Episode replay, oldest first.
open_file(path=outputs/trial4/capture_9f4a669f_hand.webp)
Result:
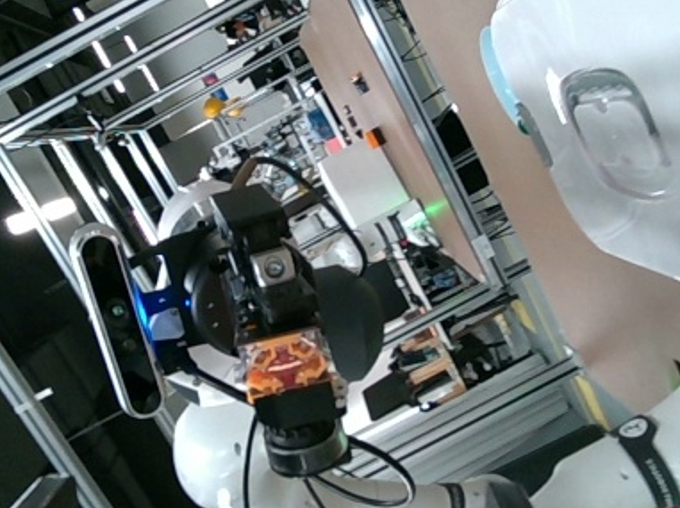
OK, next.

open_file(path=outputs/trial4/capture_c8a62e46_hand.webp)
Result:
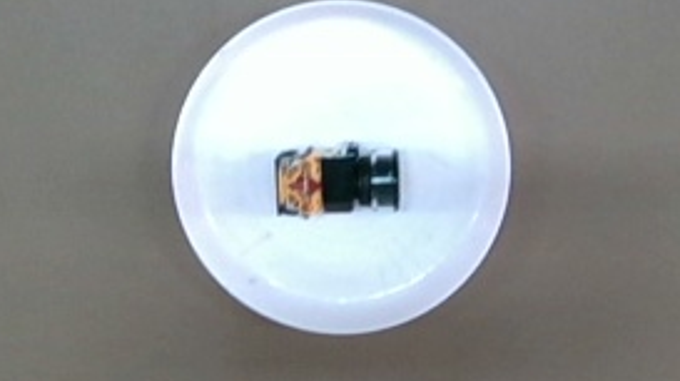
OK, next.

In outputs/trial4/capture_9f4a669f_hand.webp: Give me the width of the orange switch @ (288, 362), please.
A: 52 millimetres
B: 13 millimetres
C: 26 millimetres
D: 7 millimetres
C
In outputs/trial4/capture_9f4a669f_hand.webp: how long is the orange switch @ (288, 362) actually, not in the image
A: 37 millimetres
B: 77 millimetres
A
